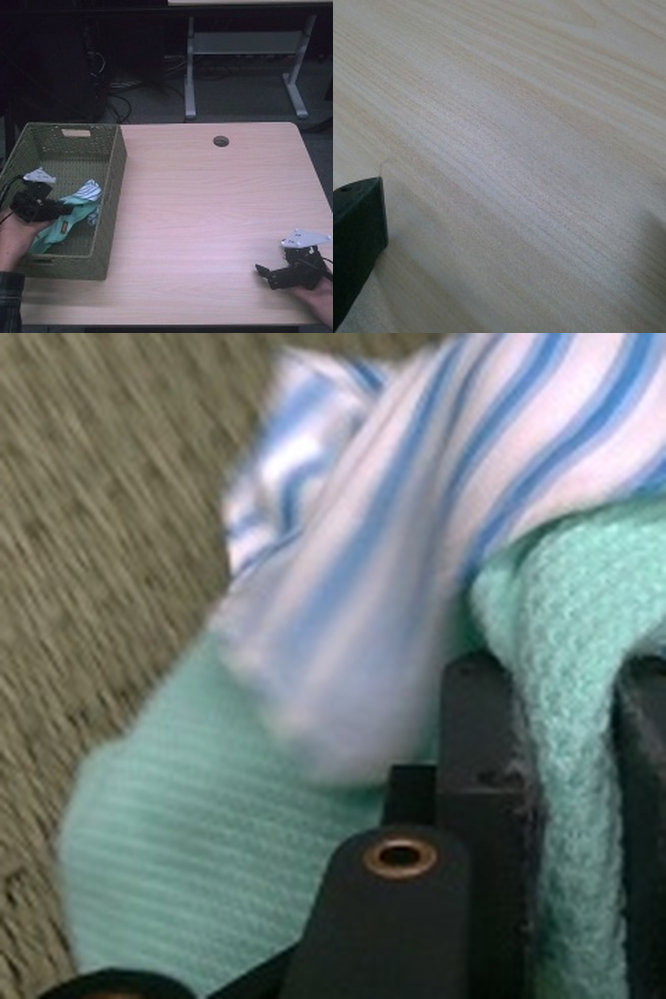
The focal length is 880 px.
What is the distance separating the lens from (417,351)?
238mm

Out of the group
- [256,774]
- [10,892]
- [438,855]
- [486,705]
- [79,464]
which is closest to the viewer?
[438,855]

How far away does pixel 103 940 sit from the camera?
174 millimetres

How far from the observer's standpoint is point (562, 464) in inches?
3.91

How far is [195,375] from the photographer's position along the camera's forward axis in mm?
240

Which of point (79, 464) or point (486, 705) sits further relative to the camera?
point (79, 464)

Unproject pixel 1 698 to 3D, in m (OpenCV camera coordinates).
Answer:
(-0.072, 0.007, 0.209)

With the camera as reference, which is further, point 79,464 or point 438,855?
point 79,464

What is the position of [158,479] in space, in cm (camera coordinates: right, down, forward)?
(-4.2, -4.7, 22.9)

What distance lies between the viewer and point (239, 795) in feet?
0.517

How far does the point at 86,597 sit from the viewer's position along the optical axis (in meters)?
0.217

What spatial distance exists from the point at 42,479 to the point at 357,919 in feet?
0.633

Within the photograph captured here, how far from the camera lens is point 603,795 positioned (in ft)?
0.285

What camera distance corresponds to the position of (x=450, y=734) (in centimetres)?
8.7

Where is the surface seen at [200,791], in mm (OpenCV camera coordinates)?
(-23, 22, 163)

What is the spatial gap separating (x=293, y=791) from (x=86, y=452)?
0.124 metres

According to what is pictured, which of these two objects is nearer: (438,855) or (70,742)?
(438,855)

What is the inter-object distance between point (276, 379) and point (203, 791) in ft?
0.407

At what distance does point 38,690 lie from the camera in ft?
0.685

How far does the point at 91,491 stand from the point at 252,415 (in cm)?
4.5

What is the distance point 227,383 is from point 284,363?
1.6 cm

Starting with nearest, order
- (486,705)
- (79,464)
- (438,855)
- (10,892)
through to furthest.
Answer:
(438,855) < (486,705) < (10,892) < (79,464)
